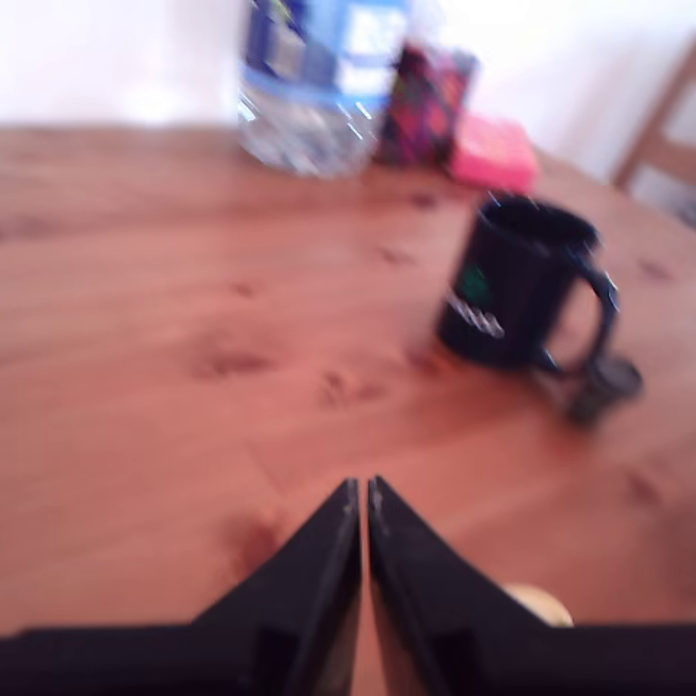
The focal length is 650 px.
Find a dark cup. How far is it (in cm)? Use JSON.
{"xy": [528, 250], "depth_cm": 39.6}
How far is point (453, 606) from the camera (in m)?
0.080
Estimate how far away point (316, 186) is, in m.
0.651
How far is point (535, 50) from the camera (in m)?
0.878
